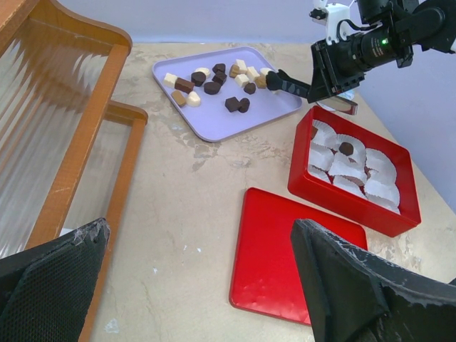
Which one is less far from the gripper tips: the red lid or the red box @ [307, 187]?
Answer:
the red lid
